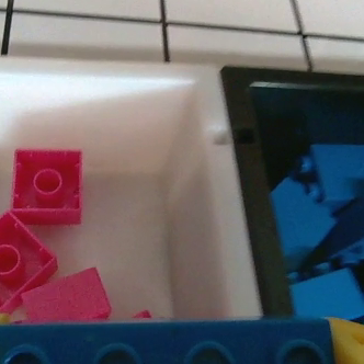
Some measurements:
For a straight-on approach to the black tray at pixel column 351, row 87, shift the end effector 8 cm right and 3 cm up.
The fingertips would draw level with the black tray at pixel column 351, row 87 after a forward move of 12 cm.
